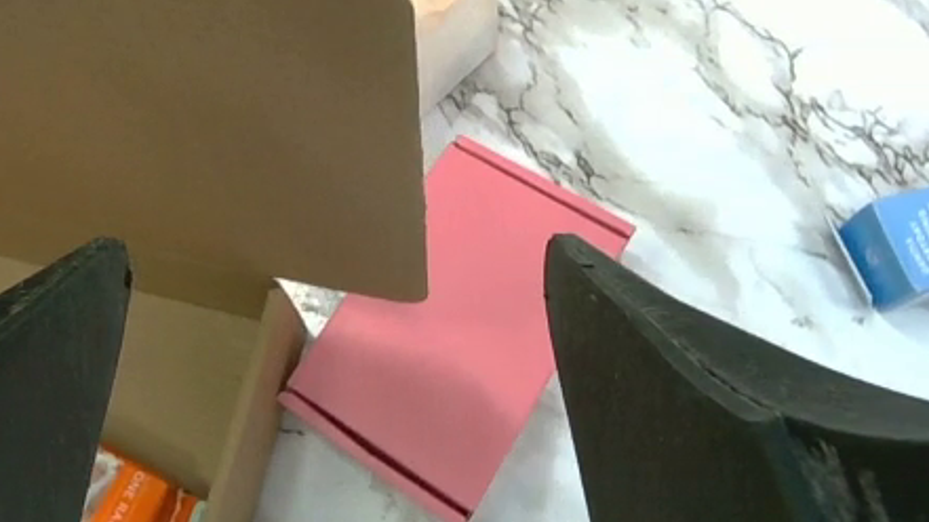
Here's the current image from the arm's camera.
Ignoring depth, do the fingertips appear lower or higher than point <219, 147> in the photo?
lower
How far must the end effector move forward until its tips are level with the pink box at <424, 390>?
45 millimetres
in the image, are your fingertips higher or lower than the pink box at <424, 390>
higher
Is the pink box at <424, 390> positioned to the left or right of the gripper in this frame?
right
